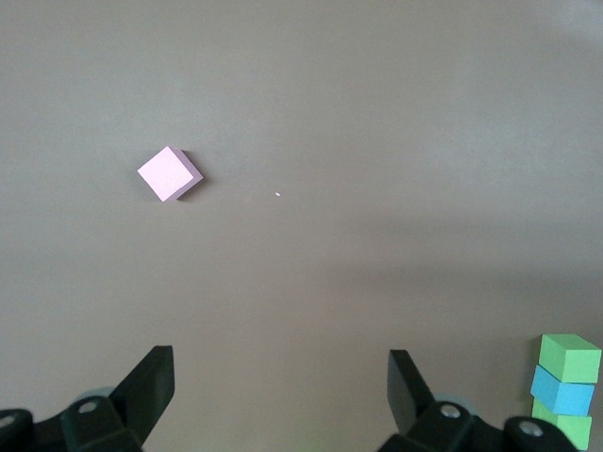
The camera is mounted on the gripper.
What's the camera depth reading for point (305, 388)? Tell me briefly. The z-distance from the camera to point (305, 388) is 0.661 metres.
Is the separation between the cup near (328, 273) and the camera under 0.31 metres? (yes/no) This photo doesn't show any cup.
